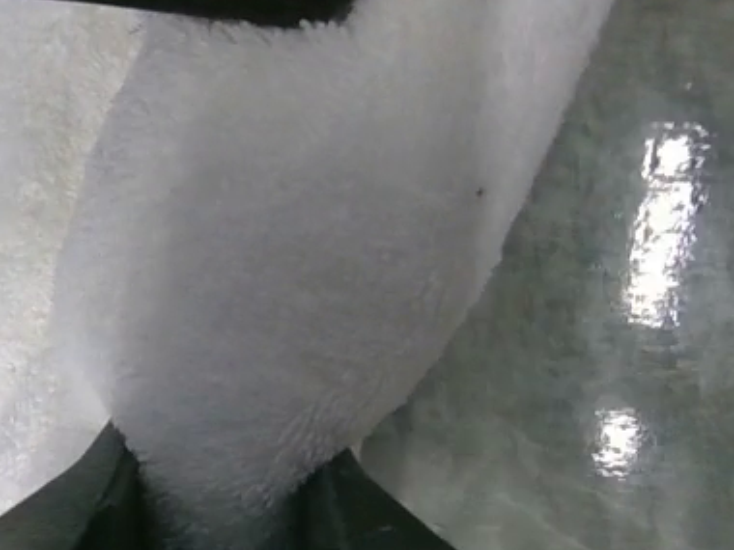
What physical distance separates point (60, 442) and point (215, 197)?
0.088 metres

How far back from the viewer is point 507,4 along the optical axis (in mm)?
106

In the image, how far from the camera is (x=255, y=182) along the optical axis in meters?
0.102

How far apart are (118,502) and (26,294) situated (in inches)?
3.24

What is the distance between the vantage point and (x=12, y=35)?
0.144 metres

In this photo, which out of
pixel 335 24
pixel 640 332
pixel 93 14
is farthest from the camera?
pixel 640 332

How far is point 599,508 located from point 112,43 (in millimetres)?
140

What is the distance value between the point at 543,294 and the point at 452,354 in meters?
0.022

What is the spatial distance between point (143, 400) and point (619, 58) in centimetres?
10.5

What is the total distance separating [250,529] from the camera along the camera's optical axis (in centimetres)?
10.9

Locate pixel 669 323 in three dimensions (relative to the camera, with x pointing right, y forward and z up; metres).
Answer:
(0.060, 0.159, -0.010)

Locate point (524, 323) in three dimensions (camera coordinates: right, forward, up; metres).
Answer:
(0.032, 0.162, -0.010)

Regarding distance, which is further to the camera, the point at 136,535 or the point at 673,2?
the point at 673,2

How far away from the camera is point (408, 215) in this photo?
0.109 meters

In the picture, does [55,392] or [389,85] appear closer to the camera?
[389,85]

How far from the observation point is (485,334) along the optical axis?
6.44 inches

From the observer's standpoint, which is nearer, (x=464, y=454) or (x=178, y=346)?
(x=178, y=346)

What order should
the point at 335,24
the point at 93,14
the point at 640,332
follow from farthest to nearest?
the point at 640,332 > the point at 93,14 > the point at 335,24

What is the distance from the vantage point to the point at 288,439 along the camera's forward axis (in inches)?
4.27

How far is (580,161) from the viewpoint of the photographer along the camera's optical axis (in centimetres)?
15.3

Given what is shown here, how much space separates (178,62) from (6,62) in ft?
0.222

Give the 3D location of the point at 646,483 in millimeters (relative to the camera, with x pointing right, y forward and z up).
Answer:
(60, 168, -45)

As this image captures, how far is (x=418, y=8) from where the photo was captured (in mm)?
100
